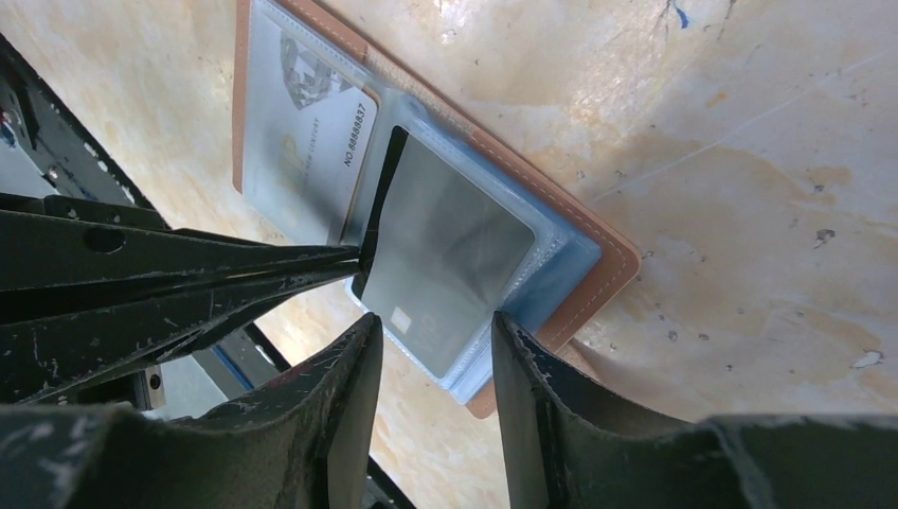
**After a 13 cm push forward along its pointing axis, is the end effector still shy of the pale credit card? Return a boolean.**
false

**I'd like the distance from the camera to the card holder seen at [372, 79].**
The card holder sits about 13.6 cm away.

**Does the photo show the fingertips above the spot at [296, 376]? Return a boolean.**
True.

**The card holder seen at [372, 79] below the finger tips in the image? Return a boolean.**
False.

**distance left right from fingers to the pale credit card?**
4.3 cm to the left.

